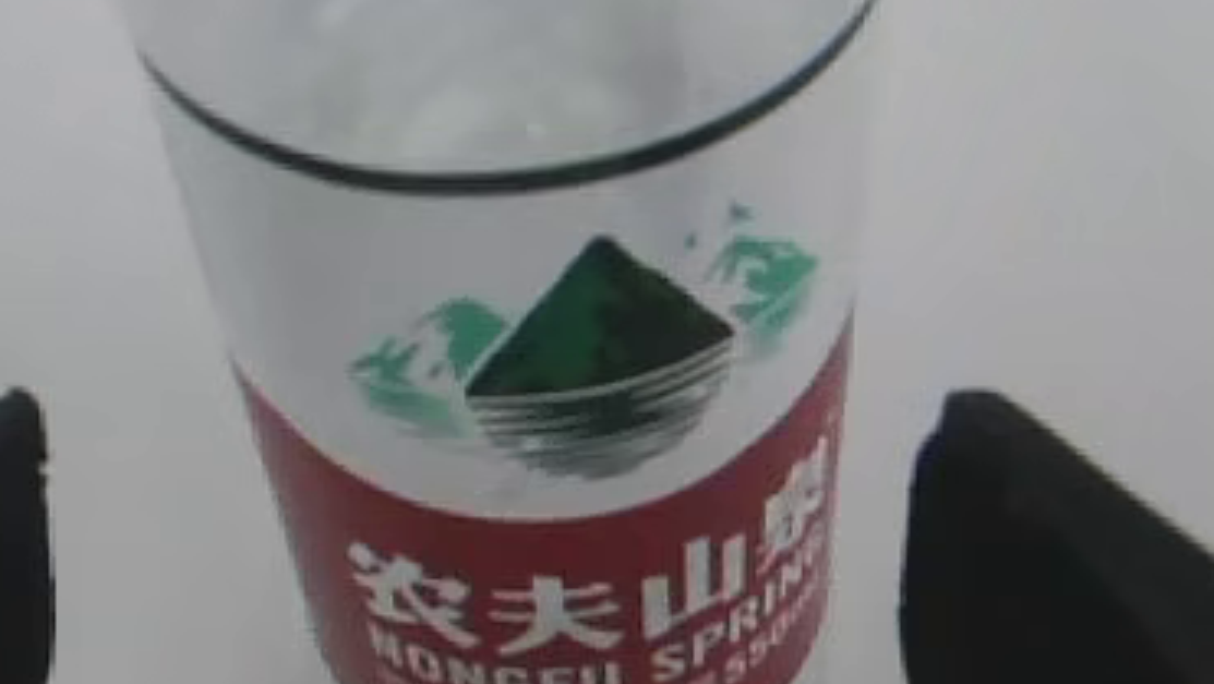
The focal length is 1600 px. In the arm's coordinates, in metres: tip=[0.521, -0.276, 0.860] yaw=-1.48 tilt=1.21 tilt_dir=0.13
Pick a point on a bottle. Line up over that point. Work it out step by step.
Bottle: pixel (525, 342)
Spot straight below the gripper: (481, 533)
Error right in the picture ≈ 0.005 m
Error up in the picture ≈ 0.005 m
Picture right, in the arm's axes = (cos(yaw), sin(yaw)) = (cos(-1.48), sin(-1.48)) = (0.091, -0.996)
Picture up, in the arm's axes = (-sin(yaw), cos(yaw)) = (0.996, 0.091)
Move = error right · picture right + error up · picture up = 0.005 · (0.091, -0.996) + 0.005 · (0.996, 0.091) = (0.005, -0.005) m
New position = tip + move = (0.521, -0.276) + (0.005, -0.005) = (0.526, -0.281) m
Length of the move = √(0.005² + (-0.005)²) = 0.007 m
Already lined up (within 0.02 m)? 0.007 < 0.02, so yes
